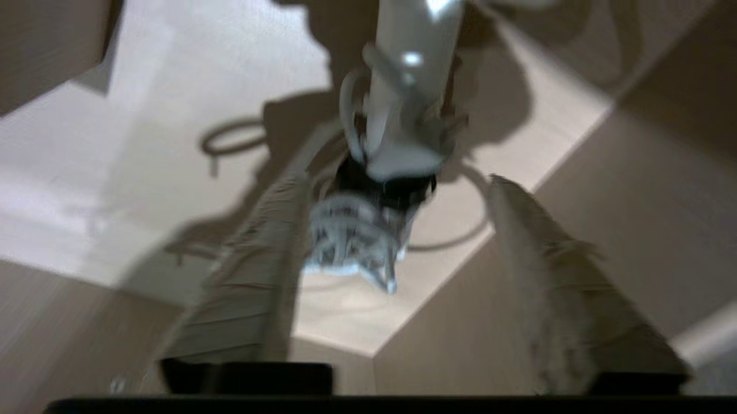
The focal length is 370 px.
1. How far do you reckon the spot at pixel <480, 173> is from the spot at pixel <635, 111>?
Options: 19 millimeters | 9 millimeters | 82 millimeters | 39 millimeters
82 millimeters
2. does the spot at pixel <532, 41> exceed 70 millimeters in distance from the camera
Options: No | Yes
Yes
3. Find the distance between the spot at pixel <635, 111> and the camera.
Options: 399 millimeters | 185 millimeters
185 millimeters
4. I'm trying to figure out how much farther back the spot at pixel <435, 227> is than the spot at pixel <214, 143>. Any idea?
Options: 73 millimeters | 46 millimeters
46 millimeters
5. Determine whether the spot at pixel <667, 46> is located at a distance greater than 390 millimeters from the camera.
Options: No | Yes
No
